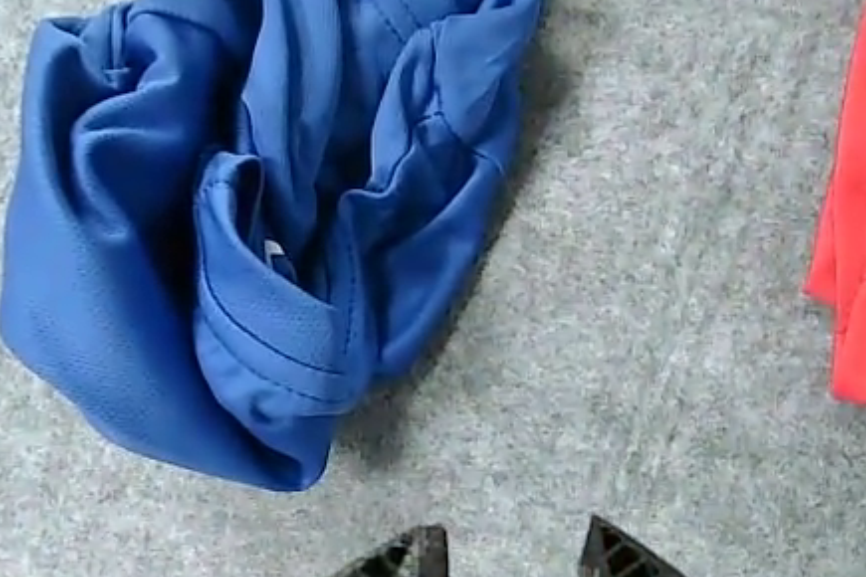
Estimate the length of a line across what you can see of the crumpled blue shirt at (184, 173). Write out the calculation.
Actual size ≈ 12.2 cm
Edges: (20, 143), (487, 230)
Apparent size = √((487 − 20)² + (230 − 143)²) = 475 px
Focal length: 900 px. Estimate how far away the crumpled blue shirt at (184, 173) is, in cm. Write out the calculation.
Depth = focal length × actual size ÷ apparent size = 900 × 12.2 ÷ 475 = 23.1 cm
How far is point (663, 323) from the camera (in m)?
0.253
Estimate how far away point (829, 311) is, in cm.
23.8
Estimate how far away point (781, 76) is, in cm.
24.8
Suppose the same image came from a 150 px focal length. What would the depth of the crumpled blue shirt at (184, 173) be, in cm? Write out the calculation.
Depth = focal length × actual size ÷ apparent size = 150 × 12.2 ÷ 475 = 3.9 cm
